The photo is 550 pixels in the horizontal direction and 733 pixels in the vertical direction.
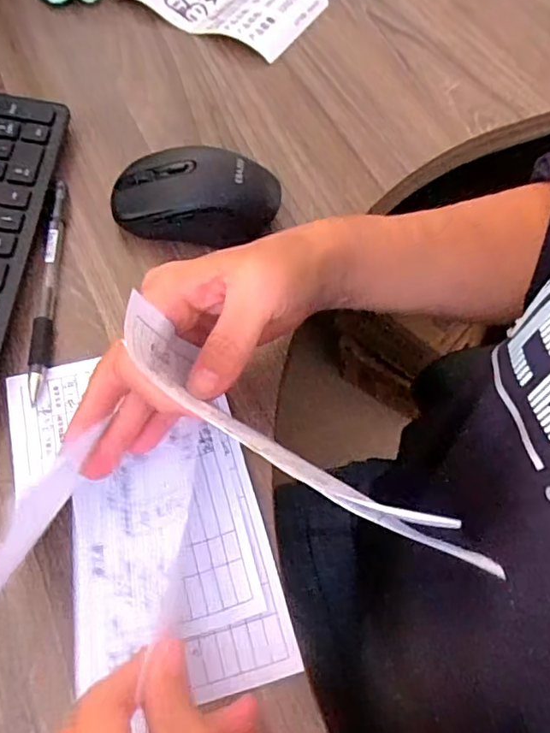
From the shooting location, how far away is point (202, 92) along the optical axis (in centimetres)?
44.4

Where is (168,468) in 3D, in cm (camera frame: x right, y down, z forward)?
(-5.2, 5.1, 27.6)

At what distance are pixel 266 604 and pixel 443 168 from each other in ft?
1.093

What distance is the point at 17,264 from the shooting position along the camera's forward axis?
1.102ft

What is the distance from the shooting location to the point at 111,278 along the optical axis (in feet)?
1.152

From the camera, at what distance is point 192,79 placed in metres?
0.452

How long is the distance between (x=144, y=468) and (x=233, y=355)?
87 millimetres

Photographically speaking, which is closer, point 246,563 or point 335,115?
point 246,563

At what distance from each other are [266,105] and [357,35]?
0.132 meters

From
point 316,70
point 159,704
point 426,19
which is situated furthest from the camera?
point 426,19

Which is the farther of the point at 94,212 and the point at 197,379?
the point at 94,212

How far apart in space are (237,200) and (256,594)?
222 millimetres

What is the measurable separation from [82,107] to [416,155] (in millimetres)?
242

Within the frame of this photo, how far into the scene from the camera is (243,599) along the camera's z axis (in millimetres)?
251

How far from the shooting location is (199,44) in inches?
18.82

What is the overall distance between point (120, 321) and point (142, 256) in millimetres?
50

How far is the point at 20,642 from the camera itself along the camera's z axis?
24.3cm

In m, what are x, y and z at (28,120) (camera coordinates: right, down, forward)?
(-0.166, -0.163, 0.395)

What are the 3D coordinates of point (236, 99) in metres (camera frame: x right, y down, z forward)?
(-0.029, -0.193, 0.435)

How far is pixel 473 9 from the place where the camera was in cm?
52.8

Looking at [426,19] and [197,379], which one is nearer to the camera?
[197,379]

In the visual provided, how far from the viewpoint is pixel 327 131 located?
1.393ft

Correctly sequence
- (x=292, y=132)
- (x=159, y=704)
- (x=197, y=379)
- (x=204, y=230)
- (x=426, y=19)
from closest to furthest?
1. (x=159, y=704)
2. (x=197, y=379)
3. (x=204, y=230)
4. (x=292, y=132)
5. (x=426, y=19)
